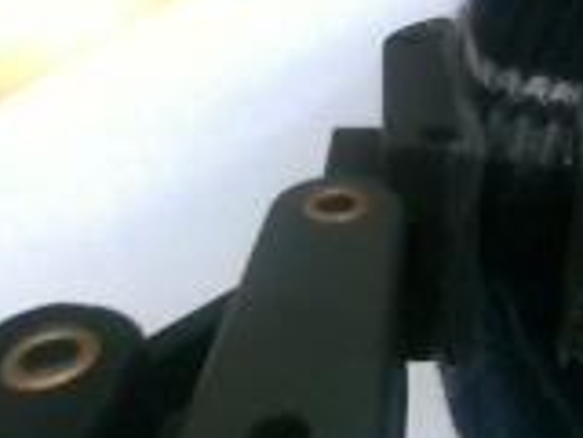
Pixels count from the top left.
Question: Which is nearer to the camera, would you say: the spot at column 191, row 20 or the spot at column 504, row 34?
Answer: spot at column 504, row 34

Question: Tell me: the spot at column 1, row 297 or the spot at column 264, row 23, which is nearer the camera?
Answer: spot at column 1, row 297

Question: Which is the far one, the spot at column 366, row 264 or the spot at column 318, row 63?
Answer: spot at column 318, row 63

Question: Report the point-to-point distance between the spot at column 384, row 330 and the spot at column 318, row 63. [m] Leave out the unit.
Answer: 0.298

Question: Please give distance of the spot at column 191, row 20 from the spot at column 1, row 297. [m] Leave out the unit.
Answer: 0.146

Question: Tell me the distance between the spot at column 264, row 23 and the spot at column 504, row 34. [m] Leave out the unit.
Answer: 0.287

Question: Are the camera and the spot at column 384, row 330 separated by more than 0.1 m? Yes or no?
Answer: No

